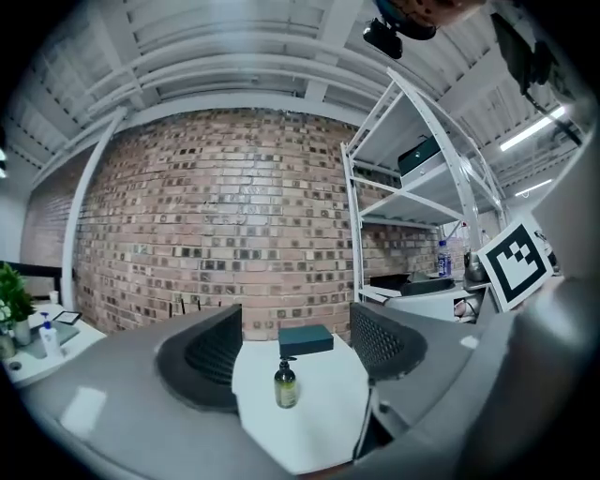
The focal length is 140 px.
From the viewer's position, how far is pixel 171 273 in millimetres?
587

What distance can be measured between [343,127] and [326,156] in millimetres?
453

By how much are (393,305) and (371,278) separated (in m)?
0.658

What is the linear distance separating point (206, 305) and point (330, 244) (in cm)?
73.8

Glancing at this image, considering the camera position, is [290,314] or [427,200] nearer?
[427,200]

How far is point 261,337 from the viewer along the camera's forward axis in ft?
2.047

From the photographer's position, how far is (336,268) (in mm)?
772

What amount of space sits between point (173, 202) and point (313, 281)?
3.026 feet

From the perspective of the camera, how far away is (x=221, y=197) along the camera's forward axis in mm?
719

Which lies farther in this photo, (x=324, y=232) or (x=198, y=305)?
(x=324, y=232)

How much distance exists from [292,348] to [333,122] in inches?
62.74

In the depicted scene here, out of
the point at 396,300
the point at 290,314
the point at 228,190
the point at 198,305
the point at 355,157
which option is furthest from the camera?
the point at 355,157

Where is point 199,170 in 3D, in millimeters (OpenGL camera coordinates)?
(-624, 416, -719)

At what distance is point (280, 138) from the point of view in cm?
87.3

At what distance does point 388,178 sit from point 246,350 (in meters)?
1.480

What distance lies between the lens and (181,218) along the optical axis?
2.134ft

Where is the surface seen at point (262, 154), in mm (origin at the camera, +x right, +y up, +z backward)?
(-240, 536, -821)

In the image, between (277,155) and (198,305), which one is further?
(277,155)

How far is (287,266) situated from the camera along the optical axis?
2.367 ft

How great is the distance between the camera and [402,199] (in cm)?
53.1

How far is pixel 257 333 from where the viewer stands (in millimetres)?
625

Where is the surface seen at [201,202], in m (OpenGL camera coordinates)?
(-0.557, 0.199, -0.690)

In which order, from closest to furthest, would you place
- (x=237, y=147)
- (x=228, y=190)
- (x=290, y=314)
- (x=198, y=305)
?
(x=198, y=305) < (x=290, y=314) < (x=228, y=190) < (x=237, y=147)
